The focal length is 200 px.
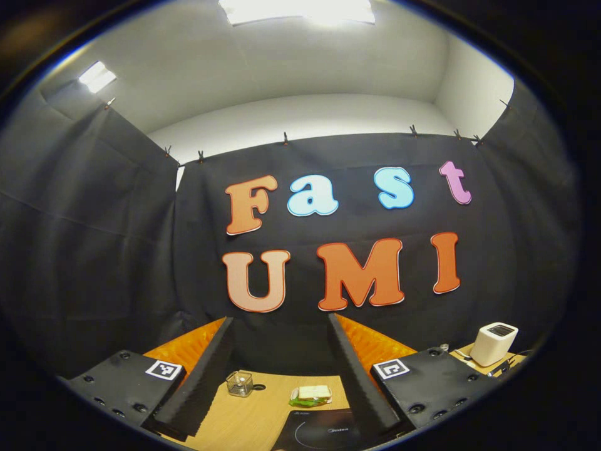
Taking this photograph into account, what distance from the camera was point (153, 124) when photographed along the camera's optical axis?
69.08 inches

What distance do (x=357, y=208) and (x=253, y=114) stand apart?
5.934 ft

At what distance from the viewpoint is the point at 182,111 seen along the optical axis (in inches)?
68.37

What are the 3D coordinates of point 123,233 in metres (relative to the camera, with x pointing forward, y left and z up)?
(0.489, 0.622, -0.033)

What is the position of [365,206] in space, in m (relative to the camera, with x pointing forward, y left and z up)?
(0.748, -0.257, 0.084)

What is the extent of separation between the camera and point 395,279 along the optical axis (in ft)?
2.092

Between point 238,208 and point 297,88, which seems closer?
point 238,208

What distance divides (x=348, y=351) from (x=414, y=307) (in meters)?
0.716

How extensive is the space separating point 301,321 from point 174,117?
2776 mm

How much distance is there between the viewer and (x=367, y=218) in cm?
72.8

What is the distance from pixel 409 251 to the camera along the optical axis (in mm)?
663

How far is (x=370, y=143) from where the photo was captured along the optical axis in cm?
87.5

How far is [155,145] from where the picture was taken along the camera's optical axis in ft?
2.452

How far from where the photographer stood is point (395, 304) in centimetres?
61.9

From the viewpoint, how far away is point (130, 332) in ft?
1.210

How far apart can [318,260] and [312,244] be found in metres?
0.072

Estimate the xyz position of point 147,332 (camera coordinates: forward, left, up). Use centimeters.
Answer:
(44.3, 52.8, -44.0)

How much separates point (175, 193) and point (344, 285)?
3.096 feet

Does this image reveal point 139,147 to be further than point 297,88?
No

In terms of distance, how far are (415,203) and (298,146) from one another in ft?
2.051

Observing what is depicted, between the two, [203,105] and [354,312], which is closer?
[354,312]
